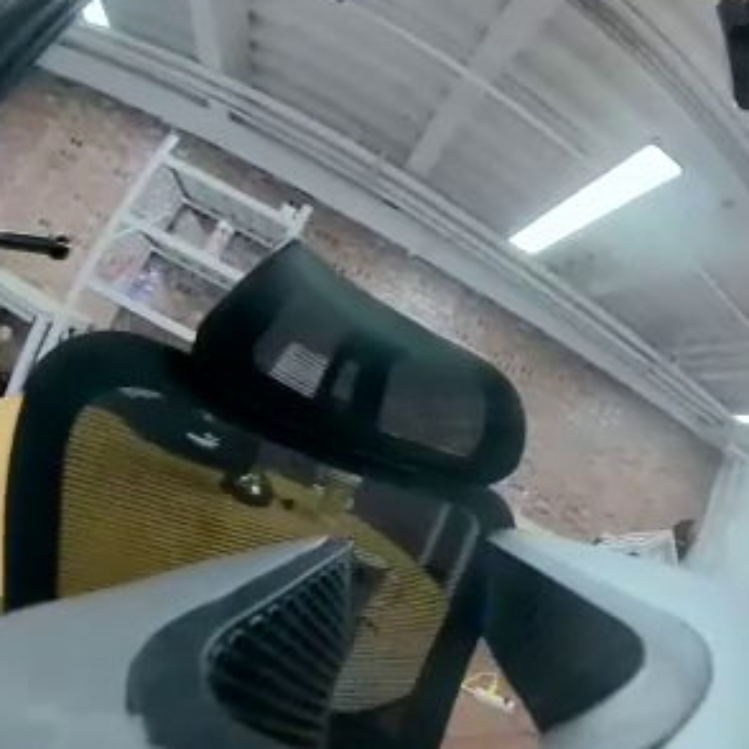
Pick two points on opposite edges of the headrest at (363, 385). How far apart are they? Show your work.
Real size: about 16.8 cm
Opposite edges: (319, 456), (406, 319)
Apparent size = sqrt((406 - 319)^2 + (456 - 319)^2) = 162 px
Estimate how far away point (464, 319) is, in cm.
323.9
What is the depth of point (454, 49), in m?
1.895
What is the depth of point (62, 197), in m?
2.335
